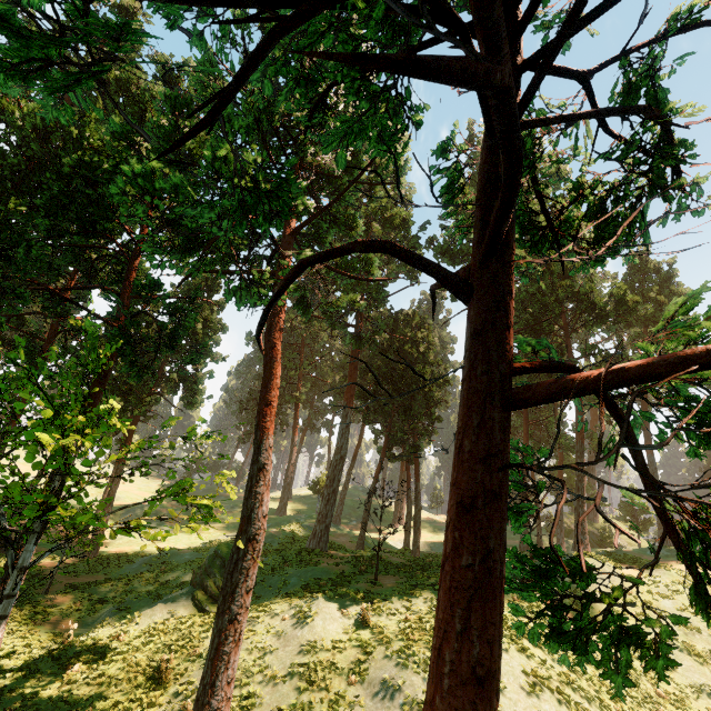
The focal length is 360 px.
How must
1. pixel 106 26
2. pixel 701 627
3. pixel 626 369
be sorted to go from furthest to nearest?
pixel 701 627, pixel 626 369, pixel 106 26

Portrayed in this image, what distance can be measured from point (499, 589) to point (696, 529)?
2.78 metres

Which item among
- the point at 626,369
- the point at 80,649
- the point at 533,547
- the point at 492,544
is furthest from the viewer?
the point at 80,649

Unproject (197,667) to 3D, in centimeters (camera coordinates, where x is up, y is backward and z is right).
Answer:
(-1192, -1360, -606)

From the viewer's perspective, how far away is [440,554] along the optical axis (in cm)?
3077

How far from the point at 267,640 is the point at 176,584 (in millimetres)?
10816

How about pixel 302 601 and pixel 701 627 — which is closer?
pixel 302 601

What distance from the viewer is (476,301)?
320 centimetres

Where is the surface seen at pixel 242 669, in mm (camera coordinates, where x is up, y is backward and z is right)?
(-11442, -12961, -4111)

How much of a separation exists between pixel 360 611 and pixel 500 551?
1671 centimetres

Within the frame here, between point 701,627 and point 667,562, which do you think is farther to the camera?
point 667,562

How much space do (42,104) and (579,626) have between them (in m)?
6.30

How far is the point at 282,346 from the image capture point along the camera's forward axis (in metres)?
57.0

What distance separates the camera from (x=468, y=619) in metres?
2.41

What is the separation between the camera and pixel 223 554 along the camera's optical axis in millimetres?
19859

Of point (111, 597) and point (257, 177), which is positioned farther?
point (111, 597)

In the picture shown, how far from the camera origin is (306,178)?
62.1ft

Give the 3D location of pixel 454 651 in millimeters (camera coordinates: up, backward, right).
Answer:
(-1986, -2385, 667)

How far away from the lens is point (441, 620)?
2.55m

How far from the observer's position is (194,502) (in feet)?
40.5

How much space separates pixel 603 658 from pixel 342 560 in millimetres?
22912

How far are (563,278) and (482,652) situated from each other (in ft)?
127

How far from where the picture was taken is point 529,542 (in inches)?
152
